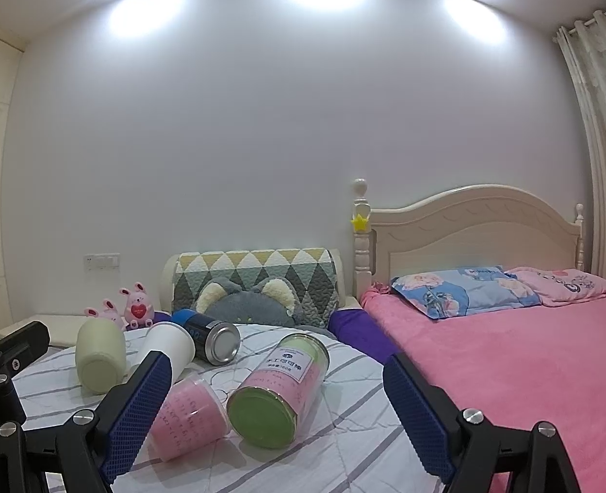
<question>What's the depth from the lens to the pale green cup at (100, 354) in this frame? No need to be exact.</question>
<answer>Roughly 284 millimetres.</answer>
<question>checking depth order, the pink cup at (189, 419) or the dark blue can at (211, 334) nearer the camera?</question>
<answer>The pink cup is closer to the camera.</answer>
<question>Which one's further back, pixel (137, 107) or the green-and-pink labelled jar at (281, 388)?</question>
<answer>Pixel (137, 107) is more distant.</answer>
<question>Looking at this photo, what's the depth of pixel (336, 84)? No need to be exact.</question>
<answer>Around 1300 millimetres.</answer>
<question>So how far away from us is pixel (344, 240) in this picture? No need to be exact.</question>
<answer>Its depth is about 1376 millimetres.</answer>
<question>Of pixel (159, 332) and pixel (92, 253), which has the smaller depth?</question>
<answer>Pixel (159, 332), it seems.</answer>
